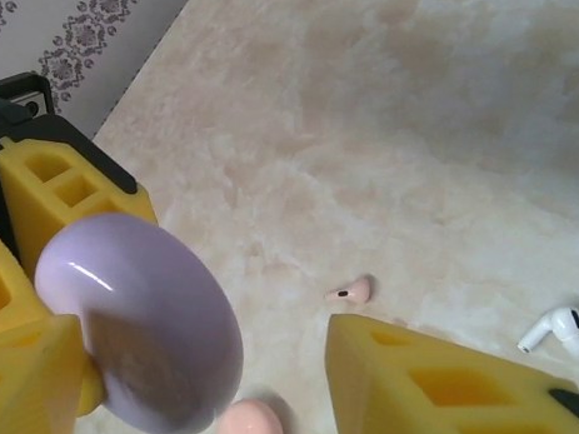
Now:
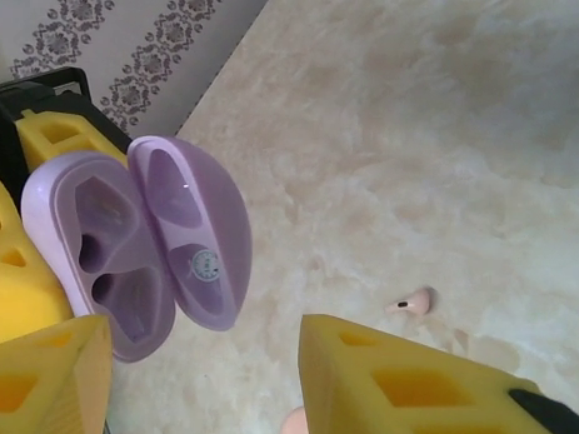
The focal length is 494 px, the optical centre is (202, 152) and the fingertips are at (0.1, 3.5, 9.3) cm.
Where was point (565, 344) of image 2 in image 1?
[501, 333]
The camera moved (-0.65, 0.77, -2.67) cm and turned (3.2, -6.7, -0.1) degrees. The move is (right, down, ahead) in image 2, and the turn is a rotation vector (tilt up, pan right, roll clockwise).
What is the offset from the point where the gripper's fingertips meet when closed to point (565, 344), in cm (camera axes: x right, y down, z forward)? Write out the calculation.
Same point in image 1: (501, 333)
Lens distortion: small
Without the rotation = (501, 333) rotated by (-3.2, 6.7, 0.1) degrees = (595, 383)
Parallax in y = 383 - 344 = 39 px
Pixels from centre = 383 - 152 = 231 px
Depth = (focal length * move down - pixels from centre * move ahead) / parallax = (494 * 0.77 - 231 * (-2.67)) / 39 = (380.38 - (-616.77)) / 39 = 997.15 / 39 = 25.6 cm
Right of the camera ≈ 19.1 cm
Down from the camera ≈ 10.1 cm
From the fingertips = (right, down, depth) - fingertips = (19.1, 10.1, 25.6) - (0.1, 3.5, 9.3) = (19.0, 6.6, 16.3) cm
Between the fingers? no
